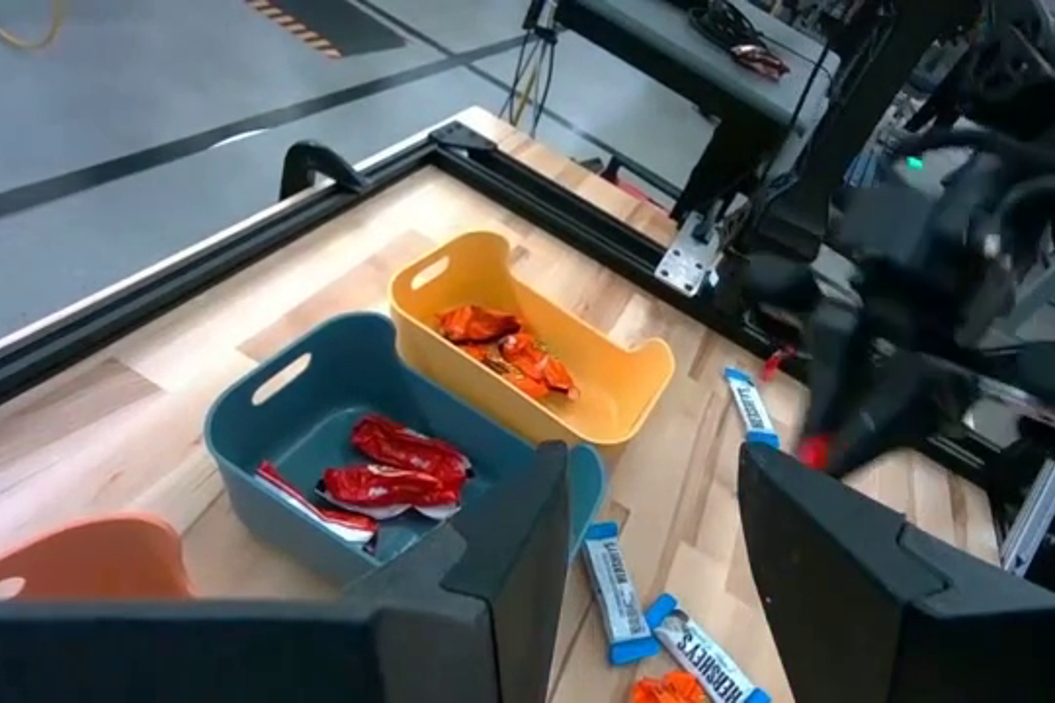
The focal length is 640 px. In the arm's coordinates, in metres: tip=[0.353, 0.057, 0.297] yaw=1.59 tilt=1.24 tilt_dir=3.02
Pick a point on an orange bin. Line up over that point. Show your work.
Orange bin: at (458, 276)
Spot straight below the gripper: below the image
Gap right in the image ≈ -0.038 m
Gap up in the image ≈ 0.369 m
Image right, in the arm's axes = (cos(yaw), sin(yaw)) = (cos(1.59), sin(1.59)) = (-0.019, 1.000)
Image up, in the arm's axes = (-sin(yaw), cos(yaw)) = (-1.000, -0.019)
Move = gap right × image right + gap up × image up = -0.038 × (-0.019, 1.000) + 0.369 × (-1.000, -0.019) = (-0.368, -0.045) m
Target = tip + move = (0.353, 0.057) + (-0.368, -0.045) = (-0.015, 0.012) m
Length of the move = √((-0.368)² + (-0.045)²) = 0.371 m
Lined up already (within 0.02 m)? 0.371 ≥ 0.02, so no
